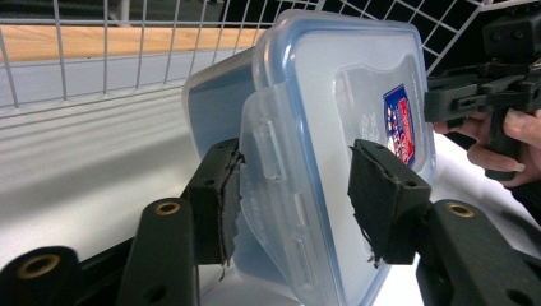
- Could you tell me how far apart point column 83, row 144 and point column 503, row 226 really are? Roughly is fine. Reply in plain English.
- Between point column 83, row 144 and point column 503, row 226, the distance is 41cm.
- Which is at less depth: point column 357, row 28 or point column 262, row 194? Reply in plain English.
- Between point column 357, row 28 and point column 262, row 194, the lens is nearest to point column 262, row 194.
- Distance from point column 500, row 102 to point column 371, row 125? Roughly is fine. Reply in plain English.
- Between point column 371, row 125 and point column 500, row 102, the distance is 14cm.
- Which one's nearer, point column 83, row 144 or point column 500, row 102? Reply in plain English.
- Comparing point column 83, row 144 and point column 500, row 102, the smaller distance from the camera belongs to point column 83, row 144.
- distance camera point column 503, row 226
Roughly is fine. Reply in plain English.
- The distance from the camera to point column 503, row 226 comes out to 31cm.
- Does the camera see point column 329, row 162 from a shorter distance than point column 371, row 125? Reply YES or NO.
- YES.
